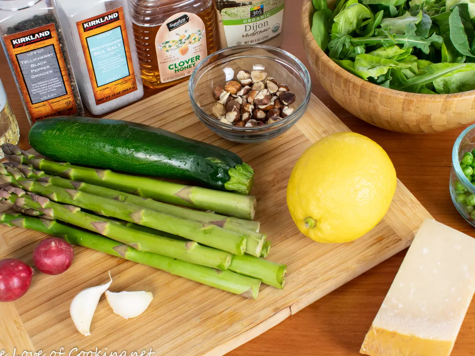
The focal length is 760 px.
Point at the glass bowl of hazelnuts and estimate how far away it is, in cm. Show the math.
Position in the image: (250, 92)
Opposite edges: (189, 95), (310, 89)
Span in pixels = sqrt((310 - 189)^2 + (95 - 89)^2) = 121 px
True span ≈ 9.4 cm
Depth = focal length * true span / span in pixels = 760 * 9.4 / 121 = 59.0 cm
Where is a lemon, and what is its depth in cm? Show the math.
Position in the image: (340, 188)
Opposite edges: (303, 233), (376, 144)
Span in pixels = sqrt((376 - 303)^2 + (233 - 144)^2) = 115 px
True span ≈ 7.2 cm
Depth = focal length * true span / span in pixels = 760 * 7.2 / 115 = 47.6 cm
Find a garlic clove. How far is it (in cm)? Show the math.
Position in the image: (87, 306)
Opposite edges: (76, 327), (109, 270)
Span in pixels = sqrt((109 - 76)^2 + (327 - 270)^2) = 66 px
True span ≈ 4.2 cm
Depth = focal length * true span / span in pixels = 760 * 4.2 / 66 = 48.4 cm
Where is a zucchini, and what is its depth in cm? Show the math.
Position in the image: (139, 152)
Opposite edges: (30, 131), (252, 173)
Span in pixels = sqrt((252 - 30)^2 + (173 - 131)^2) = 226 px
True span ≈ 16.2 cm
Depth = focal length * true span / span in pixels = 760 * 16.2 / 226 = 54.5 cm
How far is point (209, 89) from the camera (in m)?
0.616
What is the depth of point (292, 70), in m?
0.608
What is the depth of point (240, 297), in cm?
48.6
